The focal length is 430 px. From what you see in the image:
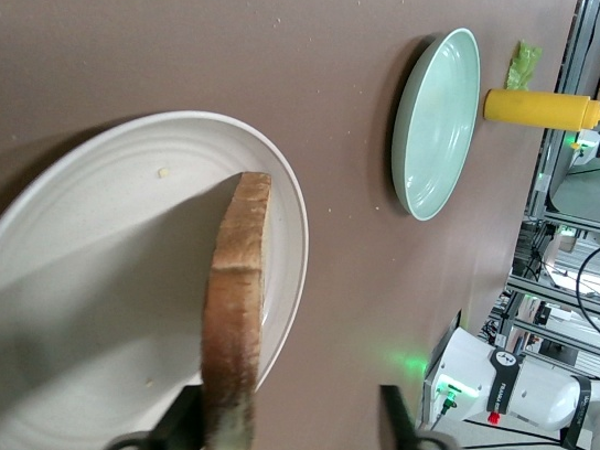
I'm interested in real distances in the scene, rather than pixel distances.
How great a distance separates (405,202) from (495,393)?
560mm

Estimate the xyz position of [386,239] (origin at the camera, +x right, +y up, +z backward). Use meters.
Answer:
(0.099, -0.017, -0.486)

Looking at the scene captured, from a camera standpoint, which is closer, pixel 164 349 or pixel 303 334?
pixel 164 349

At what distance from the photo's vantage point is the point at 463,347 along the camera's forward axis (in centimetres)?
84.9

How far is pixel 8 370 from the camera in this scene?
0.561ft

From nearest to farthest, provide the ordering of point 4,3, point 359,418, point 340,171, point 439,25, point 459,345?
point 4,3 → point 340,171 → point 439,25 → point 359,418 → point 459,345

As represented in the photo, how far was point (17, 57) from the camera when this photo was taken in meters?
0.16

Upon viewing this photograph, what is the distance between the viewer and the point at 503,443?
0.96 metres

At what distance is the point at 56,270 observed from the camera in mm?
180

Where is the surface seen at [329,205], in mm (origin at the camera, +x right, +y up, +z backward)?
(25, 16, -364)

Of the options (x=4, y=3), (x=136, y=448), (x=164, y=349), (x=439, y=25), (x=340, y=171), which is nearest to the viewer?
(x=136, y=448)

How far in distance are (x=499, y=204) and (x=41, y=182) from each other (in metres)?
1.01

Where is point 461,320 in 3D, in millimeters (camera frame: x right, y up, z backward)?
(383, -227, -987)

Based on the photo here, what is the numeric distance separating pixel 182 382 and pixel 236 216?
12.5 cm

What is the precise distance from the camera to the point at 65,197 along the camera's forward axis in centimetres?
17.4

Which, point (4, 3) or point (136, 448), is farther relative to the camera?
point (4, 3)

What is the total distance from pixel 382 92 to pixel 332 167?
0.10 metres

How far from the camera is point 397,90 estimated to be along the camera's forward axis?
0.41 metres

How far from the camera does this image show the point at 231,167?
0.810 feet

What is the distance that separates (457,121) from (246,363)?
1.572 feet

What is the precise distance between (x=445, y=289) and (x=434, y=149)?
1.152ft

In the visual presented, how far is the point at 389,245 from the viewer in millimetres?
499

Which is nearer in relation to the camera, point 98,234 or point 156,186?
point 98,234
